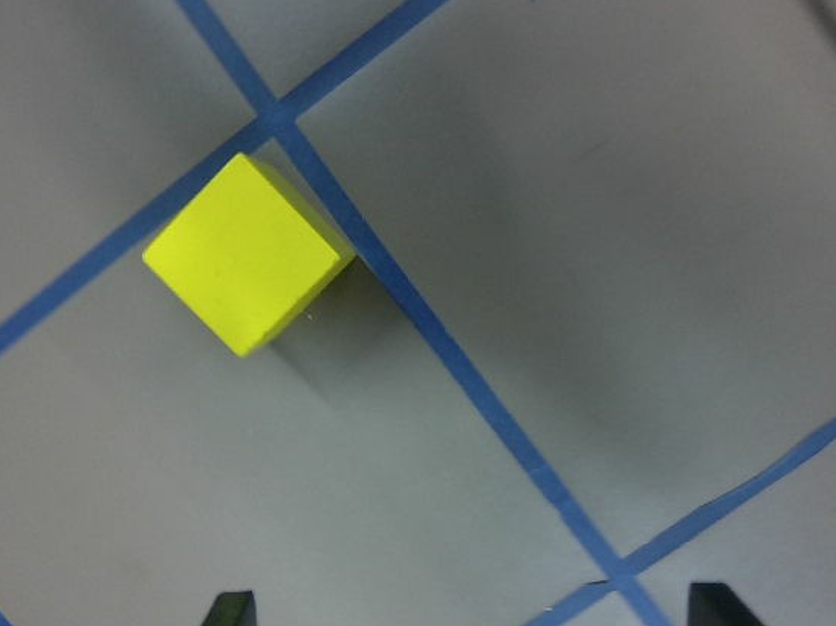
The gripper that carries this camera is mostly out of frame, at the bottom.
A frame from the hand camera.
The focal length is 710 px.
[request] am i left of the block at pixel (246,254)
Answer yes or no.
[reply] No.
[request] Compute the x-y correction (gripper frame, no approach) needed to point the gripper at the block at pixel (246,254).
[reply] 0.066 m left / 0.081 m up.
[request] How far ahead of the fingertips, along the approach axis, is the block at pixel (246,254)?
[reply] 0.078 m.
